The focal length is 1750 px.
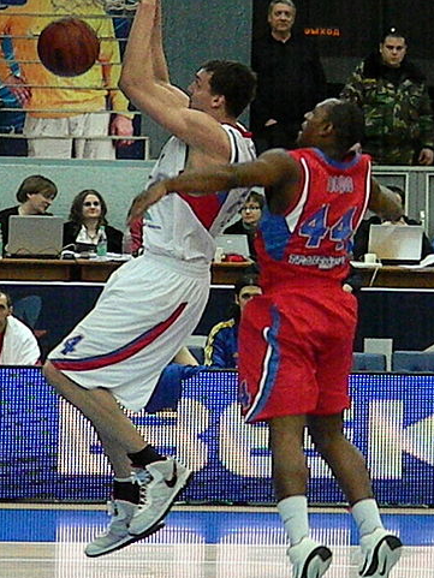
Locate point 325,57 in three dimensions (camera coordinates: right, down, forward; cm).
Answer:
(131, -280, 2109)

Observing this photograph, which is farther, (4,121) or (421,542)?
(4,121)

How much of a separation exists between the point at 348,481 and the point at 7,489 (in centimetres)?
474

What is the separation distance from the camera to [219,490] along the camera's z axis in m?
11.7

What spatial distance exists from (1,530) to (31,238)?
11.4 feet

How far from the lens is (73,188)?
1531 centimetres

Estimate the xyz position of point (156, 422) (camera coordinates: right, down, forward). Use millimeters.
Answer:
(-400, 888, 11635)

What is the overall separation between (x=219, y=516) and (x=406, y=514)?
1.27 metres

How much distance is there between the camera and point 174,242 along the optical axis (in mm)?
7655

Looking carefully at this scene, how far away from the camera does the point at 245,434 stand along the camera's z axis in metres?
11.7

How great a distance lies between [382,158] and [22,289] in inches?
186

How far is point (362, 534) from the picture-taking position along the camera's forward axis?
7218mm

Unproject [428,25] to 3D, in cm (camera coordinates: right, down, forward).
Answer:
(251, -313, 2075)

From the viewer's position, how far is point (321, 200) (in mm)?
7180

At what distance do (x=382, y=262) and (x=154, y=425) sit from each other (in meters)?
2.98

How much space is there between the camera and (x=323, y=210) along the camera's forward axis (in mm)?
7208

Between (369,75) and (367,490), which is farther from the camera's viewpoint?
(369,75)

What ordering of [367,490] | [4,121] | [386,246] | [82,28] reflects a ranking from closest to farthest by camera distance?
[367,490], [82,28], [386,246], [4,121]

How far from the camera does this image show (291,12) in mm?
16041

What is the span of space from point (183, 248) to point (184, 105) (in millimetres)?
637

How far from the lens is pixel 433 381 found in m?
11.7

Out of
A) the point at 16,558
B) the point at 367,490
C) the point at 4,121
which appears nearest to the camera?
the point at 367,490

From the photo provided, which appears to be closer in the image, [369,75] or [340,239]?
[340,239]
